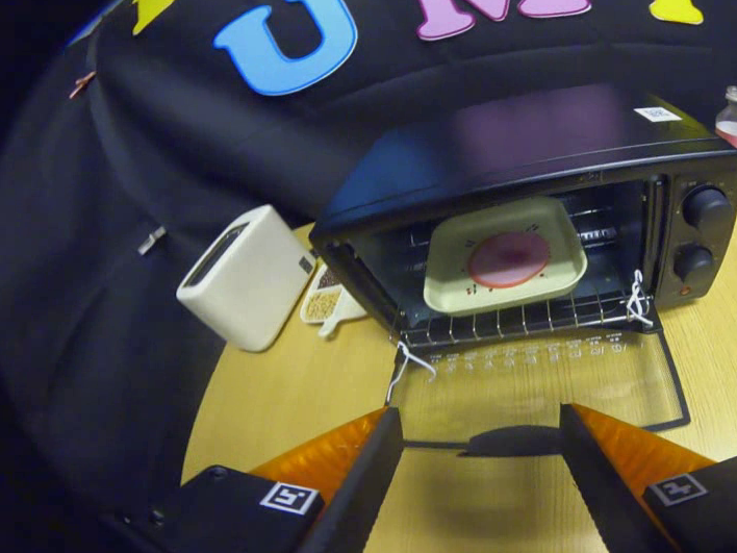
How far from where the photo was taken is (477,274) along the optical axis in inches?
12.05

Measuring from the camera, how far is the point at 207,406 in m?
0.554

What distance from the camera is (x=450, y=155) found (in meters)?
0.262

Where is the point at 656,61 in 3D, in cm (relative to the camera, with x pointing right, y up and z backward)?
(55.4, 55.6, -38.6)

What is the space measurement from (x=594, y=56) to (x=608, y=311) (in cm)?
64.5

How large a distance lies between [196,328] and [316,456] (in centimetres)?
80.3

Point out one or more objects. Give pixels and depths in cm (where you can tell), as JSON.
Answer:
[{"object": "wire rack", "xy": [516, 321]}, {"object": "toaster oven", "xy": [527, 211], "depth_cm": 32.7}, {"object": "smooth white rounded appliance", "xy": [248, 276], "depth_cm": 50.7}, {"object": "square cream tray", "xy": [506, 255], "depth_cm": 30.3}]

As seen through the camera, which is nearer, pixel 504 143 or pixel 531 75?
pixel 504 143

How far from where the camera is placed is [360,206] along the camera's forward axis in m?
0.266

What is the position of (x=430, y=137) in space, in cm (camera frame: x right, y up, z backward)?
(5.5, 16.2, -31.9)

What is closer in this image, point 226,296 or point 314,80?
point 226,296

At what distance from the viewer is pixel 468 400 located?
304mm

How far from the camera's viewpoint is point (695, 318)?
0.216 m

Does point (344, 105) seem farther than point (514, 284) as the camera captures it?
Yes

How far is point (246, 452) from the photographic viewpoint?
41.7 centimetres

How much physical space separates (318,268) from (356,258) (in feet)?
1.117

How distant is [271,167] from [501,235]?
2.248 feet

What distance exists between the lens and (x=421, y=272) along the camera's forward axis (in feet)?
1.330
